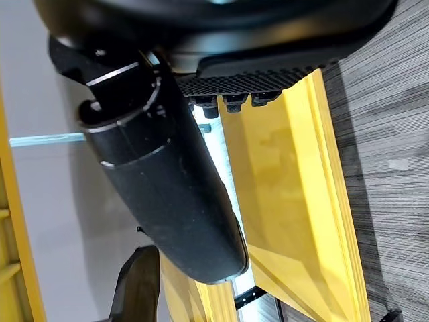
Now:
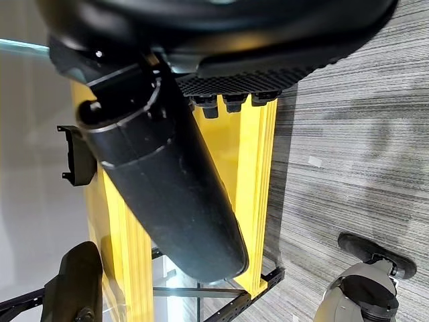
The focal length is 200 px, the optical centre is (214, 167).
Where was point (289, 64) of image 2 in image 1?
on the gripper
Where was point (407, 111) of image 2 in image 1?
out of view
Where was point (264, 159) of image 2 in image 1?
[334, 174]
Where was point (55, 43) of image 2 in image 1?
on the gripper
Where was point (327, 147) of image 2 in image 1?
[408, 144]
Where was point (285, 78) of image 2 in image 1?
on the gripper
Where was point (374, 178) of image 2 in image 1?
out of view
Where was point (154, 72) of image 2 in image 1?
on the gripper
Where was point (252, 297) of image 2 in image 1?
out of view
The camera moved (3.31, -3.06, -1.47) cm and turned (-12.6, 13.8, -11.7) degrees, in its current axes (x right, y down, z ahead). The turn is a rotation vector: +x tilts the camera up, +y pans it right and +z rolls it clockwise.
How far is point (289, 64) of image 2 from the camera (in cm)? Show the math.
Match in image 1: it moves with the camera, so can't triangulate
Depth by eye ≈ 5.6 cm
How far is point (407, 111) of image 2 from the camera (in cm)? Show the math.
Match in image 1: out of view, so can't triangulate
Depth by eye ≈ 49.2 cm
